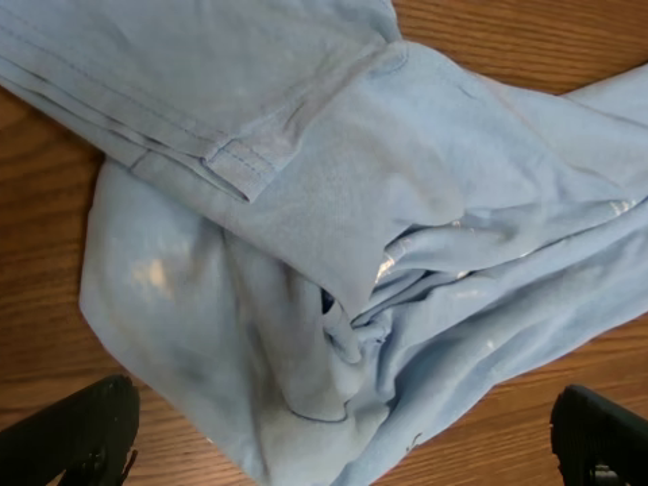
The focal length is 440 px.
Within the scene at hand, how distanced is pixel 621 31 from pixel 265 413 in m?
0.32

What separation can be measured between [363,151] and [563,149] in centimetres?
14.9

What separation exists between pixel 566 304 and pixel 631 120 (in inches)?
5.23

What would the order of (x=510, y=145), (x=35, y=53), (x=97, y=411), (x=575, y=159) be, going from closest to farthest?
(x=97, y=411)
(x=35, y=53)
(x=510, y=145)
(x=575, y=159)

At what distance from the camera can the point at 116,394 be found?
0.09 m

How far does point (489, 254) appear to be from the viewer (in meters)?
0.26

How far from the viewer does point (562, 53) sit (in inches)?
10.17

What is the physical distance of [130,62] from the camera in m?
0.18

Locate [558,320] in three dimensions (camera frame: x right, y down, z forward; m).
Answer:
(0.158, 0.052, 0.285)

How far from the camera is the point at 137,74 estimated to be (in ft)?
0.61

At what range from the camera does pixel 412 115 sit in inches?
8.36

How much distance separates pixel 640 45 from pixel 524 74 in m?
0.10

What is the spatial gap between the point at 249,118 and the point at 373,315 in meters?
0.12

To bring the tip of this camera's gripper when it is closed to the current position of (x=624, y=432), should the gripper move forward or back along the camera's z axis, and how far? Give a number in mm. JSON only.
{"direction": "back", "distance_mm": 26}

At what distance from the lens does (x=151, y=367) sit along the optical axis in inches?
7.75

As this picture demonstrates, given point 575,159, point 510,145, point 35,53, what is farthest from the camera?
point 575,159

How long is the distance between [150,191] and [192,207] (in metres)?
0.02

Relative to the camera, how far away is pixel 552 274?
0.28 meters

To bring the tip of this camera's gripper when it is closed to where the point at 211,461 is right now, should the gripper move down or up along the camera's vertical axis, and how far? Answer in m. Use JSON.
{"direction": "down", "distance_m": 0.075}

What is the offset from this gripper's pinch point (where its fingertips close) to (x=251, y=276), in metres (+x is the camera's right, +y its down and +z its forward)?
(-0.036, -0.019, 0.100)

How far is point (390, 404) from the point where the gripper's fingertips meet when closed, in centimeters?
16.9

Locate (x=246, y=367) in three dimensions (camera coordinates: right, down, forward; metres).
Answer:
(-0.035, 0.057, 0.204)

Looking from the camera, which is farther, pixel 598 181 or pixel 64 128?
pixel 598 181

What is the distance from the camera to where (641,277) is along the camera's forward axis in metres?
0.31

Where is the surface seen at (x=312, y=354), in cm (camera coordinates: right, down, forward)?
(-0.5, 4.9, 19.3)

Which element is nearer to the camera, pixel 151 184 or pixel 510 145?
pixel 151 184
